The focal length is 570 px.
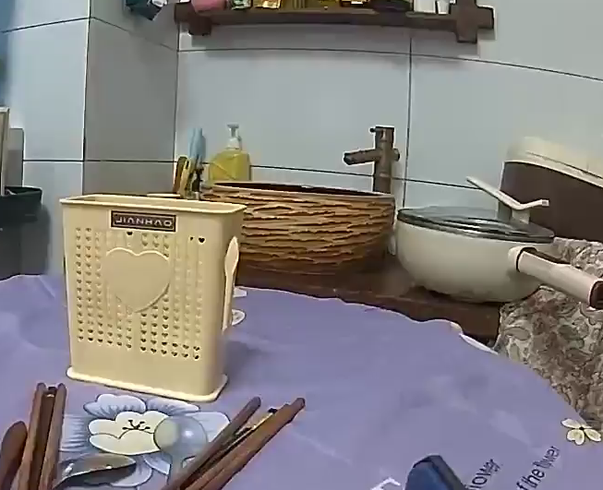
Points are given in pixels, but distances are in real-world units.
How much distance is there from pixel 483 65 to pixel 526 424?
102.2cm

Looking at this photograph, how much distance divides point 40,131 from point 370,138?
75.3 cm

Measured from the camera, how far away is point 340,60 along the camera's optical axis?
4.394 feet

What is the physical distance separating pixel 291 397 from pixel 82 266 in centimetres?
20.3

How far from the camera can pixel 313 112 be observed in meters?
1.37

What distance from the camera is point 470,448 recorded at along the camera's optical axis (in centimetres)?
39.7

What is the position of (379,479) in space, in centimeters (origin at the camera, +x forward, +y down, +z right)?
(33.8, 14.6, 5.5)

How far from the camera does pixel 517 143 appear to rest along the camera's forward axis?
112.2 centimetres

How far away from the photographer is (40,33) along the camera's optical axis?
1064 millimetres

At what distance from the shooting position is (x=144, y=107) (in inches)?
50.86

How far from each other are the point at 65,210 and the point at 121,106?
839mm

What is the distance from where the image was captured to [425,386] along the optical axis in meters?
0.49

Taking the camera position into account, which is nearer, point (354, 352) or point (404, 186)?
point (354, 352)

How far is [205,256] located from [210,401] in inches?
4.68

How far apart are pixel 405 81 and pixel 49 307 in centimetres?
99.6

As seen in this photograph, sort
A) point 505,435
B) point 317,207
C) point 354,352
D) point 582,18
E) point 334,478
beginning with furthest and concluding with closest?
point 582,18, point 317,207, point 354,352, point 505,435, point 334,478

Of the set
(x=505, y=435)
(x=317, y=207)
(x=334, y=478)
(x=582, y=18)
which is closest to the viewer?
(x=334, y=478)

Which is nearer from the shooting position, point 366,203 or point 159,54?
point 366,203

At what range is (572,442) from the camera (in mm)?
425

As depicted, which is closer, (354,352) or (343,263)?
(354,352)

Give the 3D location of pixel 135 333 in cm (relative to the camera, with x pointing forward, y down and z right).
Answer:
(44.1, 7.1, -13.3)

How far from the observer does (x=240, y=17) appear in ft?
4.32

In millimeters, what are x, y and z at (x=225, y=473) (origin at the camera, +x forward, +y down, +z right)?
(325, 139, -43)
